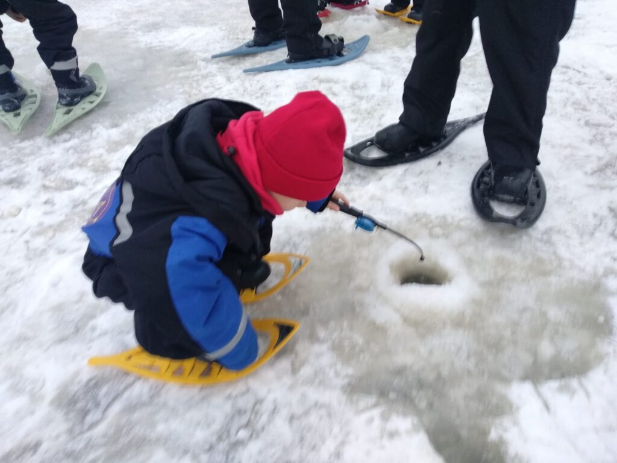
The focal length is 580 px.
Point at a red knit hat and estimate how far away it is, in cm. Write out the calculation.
Pixel: (302, 147)
Endpoints: (293, 198), (311, 91)
Size in the image = √((311 - 293)² + (198 - 91)²) = 109 px
Actual size ≈ 22.0 cm
Depth = focal length · actual size / size in the image = 580 · 22.0 / 109 = 117.1 cm
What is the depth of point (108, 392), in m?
1.40
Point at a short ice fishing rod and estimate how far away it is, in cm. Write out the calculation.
Pixel: (373, 223)
Endpoints: (332, 201), (423, 251)
Size in the image = √((423 - 332)² + (251 - 201)²) = 104 px
Actual size ≈ 28.0 cm
Depth = focal length · actual size / size in the image = 580 · 28.0 / 104 = 156.2 cm
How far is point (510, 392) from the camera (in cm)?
131.7
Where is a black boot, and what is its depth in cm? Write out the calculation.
Pixel: (320, 50)
Endpoints: (287, 60), (344, 41)
Size in the image = √((344 - 287)² + (60 - 41)²) = 60 px
Actual size ≈ 29.3 cm
Depth = focal length · actual size / size in the image = 580 · 29.3 / 60 = 283.2 cm
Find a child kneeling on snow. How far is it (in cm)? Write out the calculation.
Pixel: (210, 220)
Endpoints: (136, 336), (311, 91)
Size in the image = √((311 - 136)² + (336 - 91)²) = 301 px
Actual size ≈ 62.4 cm
Depth = focal length · actual size / size in the image = 580 · 62.4 / 301 = 120.2 cm
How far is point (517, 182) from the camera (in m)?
1.66
